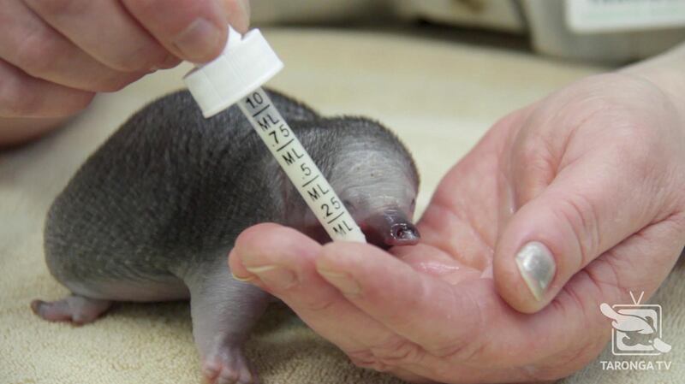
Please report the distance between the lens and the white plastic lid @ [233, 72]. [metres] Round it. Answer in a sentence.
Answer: The range from the camera to the white plastic lid @ [233, 72] is 0.35 metres.
